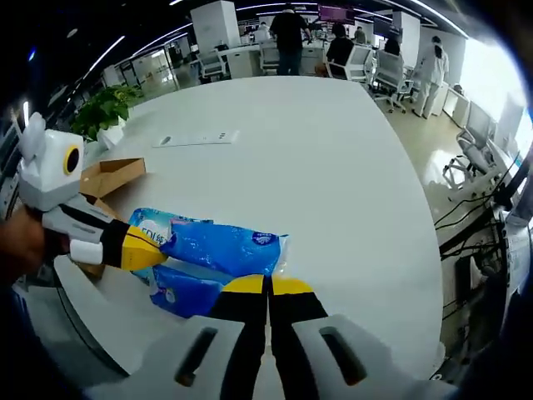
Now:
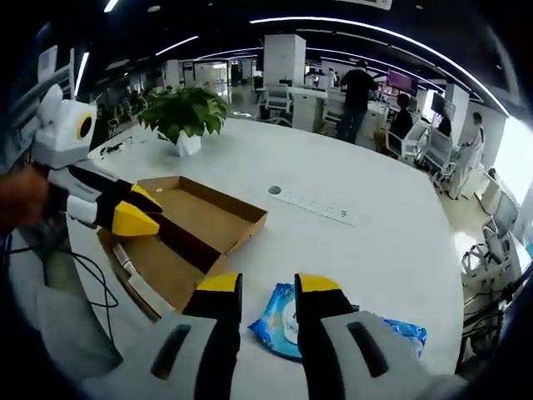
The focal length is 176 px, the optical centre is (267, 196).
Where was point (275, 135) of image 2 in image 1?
[187, 96]
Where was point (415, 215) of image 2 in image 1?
[327, 115]
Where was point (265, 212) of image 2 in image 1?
[141, 159]
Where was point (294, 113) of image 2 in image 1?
[231, 73]
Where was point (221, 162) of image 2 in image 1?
[135, 138]
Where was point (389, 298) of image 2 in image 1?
[268, 208]
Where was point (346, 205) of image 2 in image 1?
[229, 127]
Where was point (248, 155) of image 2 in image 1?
[156, 122]
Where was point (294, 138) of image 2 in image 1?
[205, 91]
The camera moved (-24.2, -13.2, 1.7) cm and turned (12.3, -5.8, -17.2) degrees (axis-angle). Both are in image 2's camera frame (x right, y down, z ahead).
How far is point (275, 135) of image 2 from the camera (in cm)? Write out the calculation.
Match in image 1: (187, 96)
Lens distortion: too large to triangulate
Depth by eye ≈ 88.5 cm
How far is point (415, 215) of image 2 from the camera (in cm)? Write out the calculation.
Match in image 1: (327, 115)
Lens distortion: too large to triangulate
Depth by eye ≈ 44.2 cm
